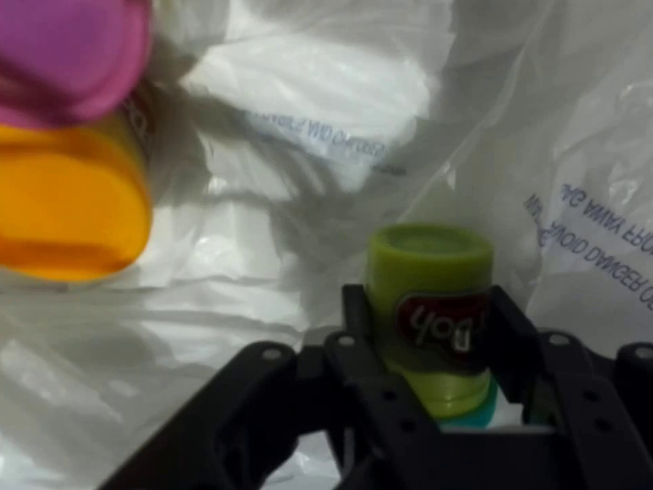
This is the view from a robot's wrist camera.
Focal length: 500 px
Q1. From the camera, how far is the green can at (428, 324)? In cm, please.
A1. roughly 14 cm

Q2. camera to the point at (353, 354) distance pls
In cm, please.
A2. roughly 12 cm

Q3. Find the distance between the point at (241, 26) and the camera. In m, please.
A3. roughly 0.15 m

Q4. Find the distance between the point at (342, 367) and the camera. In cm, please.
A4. roughly 11 cm

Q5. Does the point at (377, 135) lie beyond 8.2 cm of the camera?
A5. yes

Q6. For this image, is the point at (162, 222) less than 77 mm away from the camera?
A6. no

